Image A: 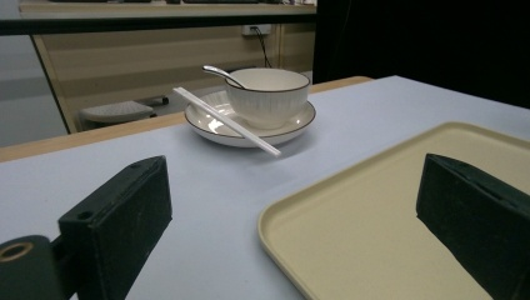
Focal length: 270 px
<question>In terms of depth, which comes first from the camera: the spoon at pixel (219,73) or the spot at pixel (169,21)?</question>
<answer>the spoon at pixel (219,73)</answer>
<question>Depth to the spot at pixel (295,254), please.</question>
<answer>approx. 0.203 m</answer>
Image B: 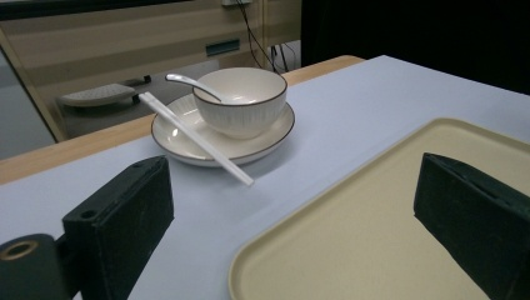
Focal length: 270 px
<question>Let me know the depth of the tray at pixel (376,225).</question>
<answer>approx. 0.245 m</answer>
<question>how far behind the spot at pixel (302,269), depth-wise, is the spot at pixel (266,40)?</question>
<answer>approx. 1.418 m</answer>
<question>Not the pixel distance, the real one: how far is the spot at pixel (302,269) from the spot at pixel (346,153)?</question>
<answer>approx. 0.166 m</answer>
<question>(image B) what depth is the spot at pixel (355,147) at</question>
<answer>approx. 0.346 m</answer>
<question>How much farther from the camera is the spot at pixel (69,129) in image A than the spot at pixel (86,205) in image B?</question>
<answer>1.174 m</answer>
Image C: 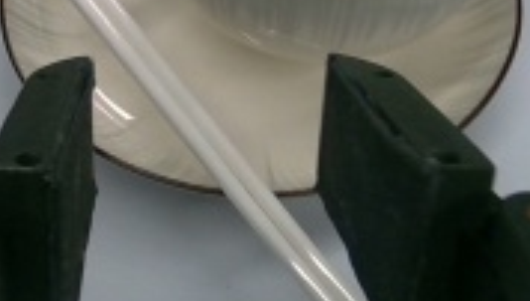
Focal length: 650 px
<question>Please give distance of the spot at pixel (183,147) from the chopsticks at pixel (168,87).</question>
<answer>approx. 0.025 m</answer>
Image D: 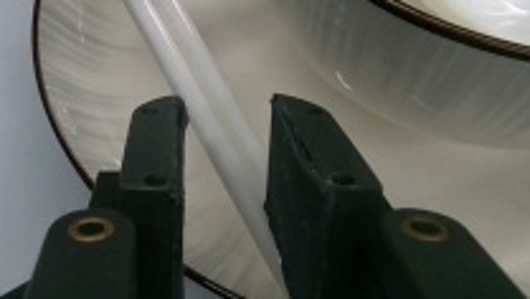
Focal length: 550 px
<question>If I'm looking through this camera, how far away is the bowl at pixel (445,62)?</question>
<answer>approx. 0.099 m</answer>
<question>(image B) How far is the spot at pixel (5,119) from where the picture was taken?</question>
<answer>approx. 1.071 m</answer>
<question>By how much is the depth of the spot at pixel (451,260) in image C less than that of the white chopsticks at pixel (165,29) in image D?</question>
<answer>0.039 m</answer>
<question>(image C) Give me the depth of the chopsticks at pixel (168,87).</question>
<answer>approx. 0.195 m</answer>
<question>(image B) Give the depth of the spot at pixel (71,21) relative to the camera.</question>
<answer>approx. 1.047 m</answer>
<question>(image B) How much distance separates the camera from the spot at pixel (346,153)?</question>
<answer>approx. 0.333 m</answer>
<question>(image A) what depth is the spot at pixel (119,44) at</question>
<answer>approx. 1.182 m</answer>
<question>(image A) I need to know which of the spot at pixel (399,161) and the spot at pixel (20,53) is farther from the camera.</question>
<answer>the spot at pixel (20,53)</answer>
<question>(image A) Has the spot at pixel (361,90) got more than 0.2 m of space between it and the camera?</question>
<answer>yes</answer>
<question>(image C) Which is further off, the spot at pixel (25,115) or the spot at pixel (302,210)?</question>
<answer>the spot at pixel (302,210)</answer>
